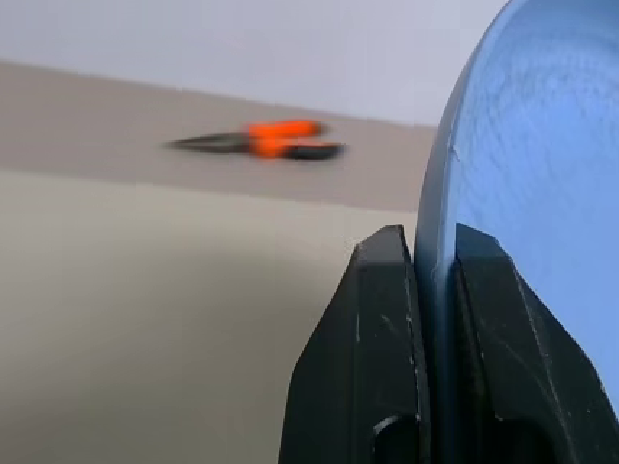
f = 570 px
Based on this photo, what's the distance between the surface at (x=519, y=288) and the surface at (x=488, y=327), in centimeters?
=> 0.9 cm
Based on this photo, what's the distance between the surface at (x=460, y=402) and the surface at (x=583, y=409)?
(A) 1.5 cm
(B) 3.1 cm
=> A
Based on this photo, what's the distance between the surface at (x=464, y=269) and the surface at (x=573, y=81)?
(A) 5.5 cm
(B) 10.4 cm
=> B
Distance of the surface at (x=460, y=402) from the lens?
(A) 28.5 cm
(B) 7.0 cm
(C) 3.5 cm
(D) 14.1 cm
=> B
